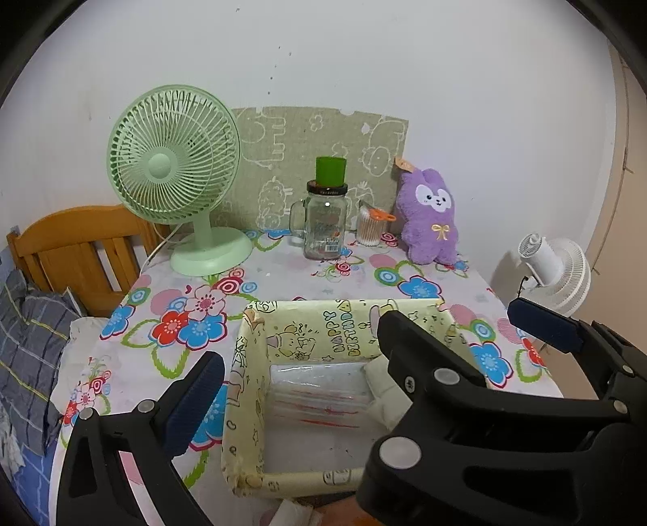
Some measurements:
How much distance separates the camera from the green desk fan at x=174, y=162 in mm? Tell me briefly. Estimated at 249 mm.
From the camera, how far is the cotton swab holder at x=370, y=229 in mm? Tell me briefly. It's roughly 507 mm from the lens.
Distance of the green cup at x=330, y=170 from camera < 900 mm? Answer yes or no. yes
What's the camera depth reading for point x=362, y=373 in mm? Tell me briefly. It's 259 mm away.
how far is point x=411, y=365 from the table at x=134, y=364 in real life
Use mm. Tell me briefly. Looks like 335 mm.
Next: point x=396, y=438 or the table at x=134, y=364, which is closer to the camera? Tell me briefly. That would be point x=396, y=438.
